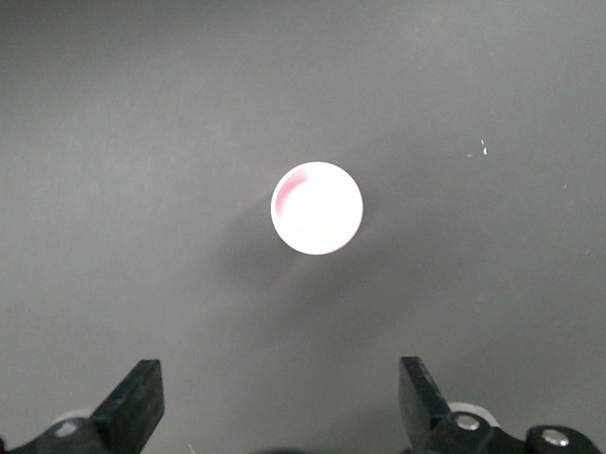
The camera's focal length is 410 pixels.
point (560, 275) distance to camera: 18.7 inches.
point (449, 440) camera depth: 3.9 inches.
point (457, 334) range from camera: 18.0 inches.
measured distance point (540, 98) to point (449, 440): 18.1 inches.
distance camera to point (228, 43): 15.2 inches.
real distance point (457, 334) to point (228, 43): 15.4 inches.
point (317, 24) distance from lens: 15.7 inches.
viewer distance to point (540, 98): 17.6 inches.
